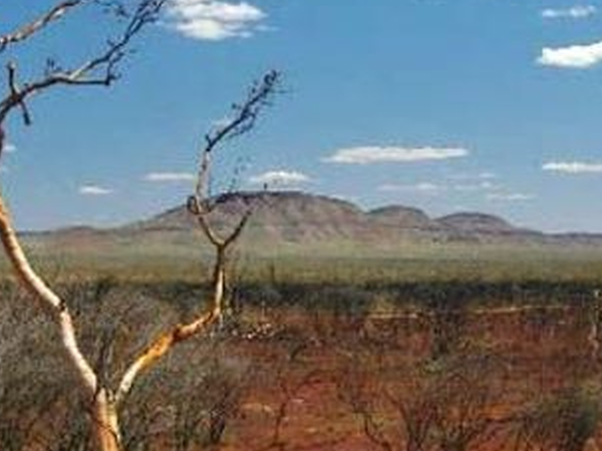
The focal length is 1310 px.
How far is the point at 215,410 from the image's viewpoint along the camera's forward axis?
68.6ft

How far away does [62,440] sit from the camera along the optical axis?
667 inches

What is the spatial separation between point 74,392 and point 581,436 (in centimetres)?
650

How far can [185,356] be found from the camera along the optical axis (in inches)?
756

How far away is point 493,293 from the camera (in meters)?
65.3

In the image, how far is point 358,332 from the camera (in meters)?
40.1

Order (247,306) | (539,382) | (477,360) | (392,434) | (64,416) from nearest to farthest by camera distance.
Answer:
(477,360) < (64,416) < (392,434) < (539,382) < (247,306)

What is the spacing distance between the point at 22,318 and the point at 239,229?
42.5ft

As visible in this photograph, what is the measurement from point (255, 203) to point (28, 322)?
11.1 metres

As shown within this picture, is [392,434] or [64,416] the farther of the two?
[392,434]

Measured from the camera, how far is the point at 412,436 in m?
14.7

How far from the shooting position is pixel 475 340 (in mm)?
38011

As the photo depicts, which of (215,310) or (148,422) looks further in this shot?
(148,422)

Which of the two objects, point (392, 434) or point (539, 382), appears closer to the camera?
point (392, 434)

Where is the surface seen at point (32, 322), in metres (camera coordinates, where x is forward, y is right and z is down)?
(18.10, -3.58, 1.30)

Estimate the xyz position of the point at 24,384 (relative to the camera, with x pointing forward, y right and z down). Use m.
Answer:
(17.20, -3.49, 2.01)

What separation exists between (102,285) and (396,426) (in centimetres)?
751

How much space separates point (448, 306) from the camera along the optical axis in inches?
2113

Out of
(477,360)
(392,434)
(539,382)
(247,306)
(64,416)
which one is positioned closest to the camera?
(477,360)

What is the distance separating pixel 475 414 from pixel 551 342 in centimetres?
2443

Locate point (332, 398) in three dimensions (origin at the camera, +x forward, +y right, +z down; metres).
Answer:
(29.21, 0.73, 3.82)

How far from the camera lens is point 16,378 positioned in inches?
660

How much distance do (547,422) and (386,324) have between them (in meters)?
30.7
